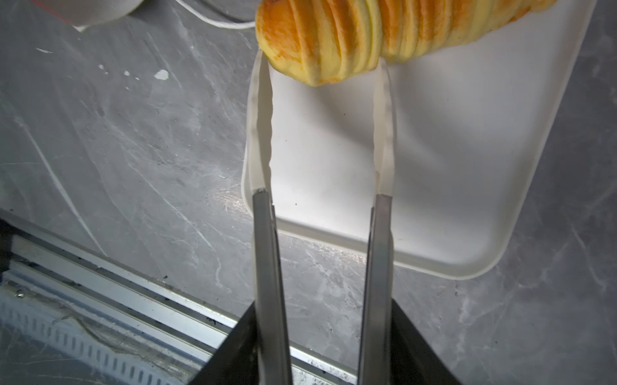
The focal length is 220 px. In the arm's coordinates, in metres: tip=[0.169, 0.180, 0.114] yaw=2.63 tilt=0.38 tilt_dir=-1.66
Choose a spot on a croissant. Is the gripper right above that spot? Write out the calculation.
Croissant: at (324, 40)
Spot straight below the gripper: (338, 231)
Error right in the picture ≈ -0.003 m
Error up in the picture ≈ 0.120 m
Picture right, in the arm's axes = (cos(yaw), sin(yaw)) = (cos(2.63), sin(2.63)) = (-0.872, 0.490)
Picture up, in the arm's axes = (-sin(yaw), cos(yaw)) = (-0.490, -0.872)
Move = error right * picture right + error up * picture up = -0.003 * (-0.872, 0.490) + 0.120 * (-0.490, -0.872) = (-0.056, -0.106) m
New position = tip + move = (0.169, 0.180) + (-0.056, -0.106) = (0.113, 0.074) m
Distance to move = sqrt((-0.056)^2 + (-0.106)^2) = 0.120 m
Lined up (within 0.02 m)? 0.120 >= 0.02, so no
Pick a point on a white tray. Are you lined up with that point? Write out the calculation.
White tray: at (476, 95)
Spot straight below the gripper: (338, 231)
Error right in the picture ≈ 0.105 m
Error up in the picture ≈ 0.105 m
Picture right, in the arm's axes = (cos(yaw), sin(yaw)) = (cos(2.63), sin(2.63)) = (-0.872, 0.490)
Picture up, in the arm's axes = (-sin(yaw), cos(yaw)) = (-0.490, -0.872)
Move = error right * picture right + error up * picture up = 0.105 * (-0.872, 0.490) + 0.105 * (-0.490, -0.872) = (-0.143, -0.040) m
New position = tip + move = (0.169, 0.180) + (-0.143, -0.040) = (0.026, 0.140) m
Distance to move = sqrt((-0.143)^2 + (-0.040)^2) = 0.148 m
Lined up (within 0.02 m)? 0.148 >= 0.02, so no
